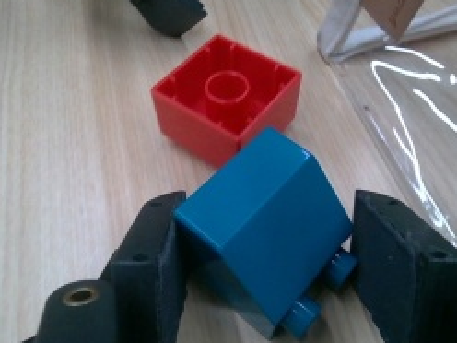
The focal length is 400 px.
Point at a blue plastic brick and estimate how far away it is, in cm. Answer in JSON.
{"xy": [266, 225], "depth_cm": 7.6}
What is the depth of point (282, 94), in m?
0.112
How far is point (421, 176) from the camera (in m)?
0.124
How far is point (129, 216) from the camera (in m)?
0.118
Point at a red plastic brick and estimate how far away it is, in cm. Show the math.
Position in the image: (225, 96)
Endpoints: (177, 141), (274, 61)
Span in pixels = √((274 - 177)² + (141 - 61)²) = 126 px
Actual span ≈ 3.7 cm
Depth = focal length · actual span / span in pixels = 400 · 3.7 / 126 = 11.7 cm
